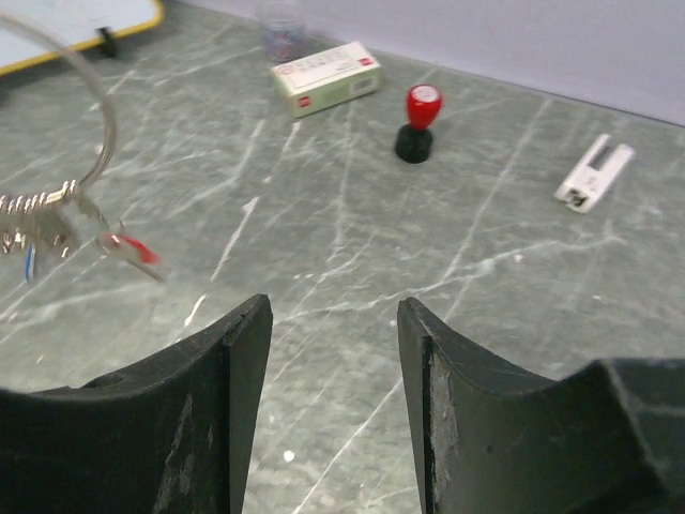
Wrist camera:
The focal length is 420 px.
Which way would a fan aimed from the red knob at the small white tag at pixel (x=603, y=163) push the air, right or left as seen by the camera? right
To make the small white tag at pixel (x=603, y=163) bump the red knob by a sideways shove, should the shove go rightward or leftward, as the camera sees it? leftward
